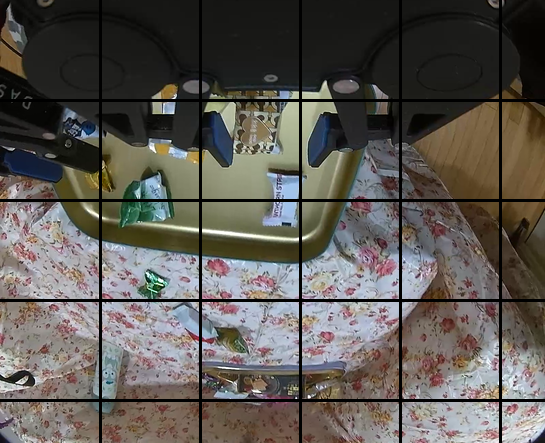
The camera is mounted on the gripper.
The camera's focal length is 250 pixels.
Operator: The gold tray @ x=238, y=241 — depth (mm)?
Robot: 283 mm
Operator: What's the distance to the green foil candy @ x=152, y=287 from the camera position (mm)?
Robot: 300 mm
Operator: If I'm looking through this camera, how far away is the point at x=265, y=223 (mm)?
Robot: 263 mm
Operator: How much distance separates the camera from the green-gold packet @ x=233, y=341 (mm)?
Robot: 351 mm
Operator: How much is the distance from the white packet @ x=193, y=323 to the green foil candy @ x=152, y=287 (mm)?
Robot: 82 mm
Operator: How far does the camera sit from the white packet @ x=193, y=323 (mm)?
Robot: 334 mm
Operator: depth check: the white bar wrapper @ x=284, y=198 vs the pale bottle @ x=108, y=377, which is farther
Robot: the pale bottle
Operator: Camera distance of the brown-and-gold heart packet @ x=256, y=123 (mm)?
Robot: 183 mm
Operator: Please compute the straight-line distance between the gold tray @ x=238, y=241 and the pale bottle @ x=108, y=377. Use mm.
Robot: 520 mm
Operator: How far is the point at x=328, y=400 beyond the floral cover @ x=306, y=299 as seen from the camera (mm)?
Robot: 160 mm
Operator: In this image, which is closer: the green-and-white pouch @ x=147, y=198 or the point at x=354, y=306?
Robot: the green-and-white pouch @ x=147, y=198
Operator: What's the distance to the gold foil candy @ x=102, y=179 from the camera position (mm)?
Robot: 228 mm
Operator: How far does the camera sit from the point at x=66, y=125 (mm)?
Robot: 155 mm
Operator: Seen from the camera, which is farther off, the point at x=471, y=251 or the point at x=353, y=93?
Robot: the point at x=471, y=251
